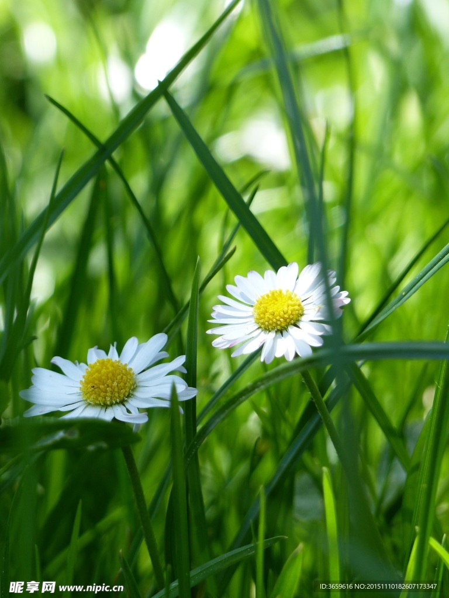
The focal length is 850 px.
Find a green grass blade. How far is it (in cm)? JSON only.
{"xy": [131, 198], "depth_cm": 14.0}
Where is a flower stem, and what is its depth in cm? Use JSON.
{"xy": [144, 515], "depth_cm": 10.8}
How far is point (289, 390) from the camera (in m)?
0.17
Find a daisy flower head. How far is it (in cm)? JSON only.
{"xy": [110, 383], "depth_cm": 11.3}
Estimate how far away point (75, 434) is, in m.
0.10
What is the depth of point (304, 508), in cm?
15.5
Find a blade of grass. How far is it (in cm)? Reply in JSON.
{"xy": [192, 430], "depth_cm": 11.7}
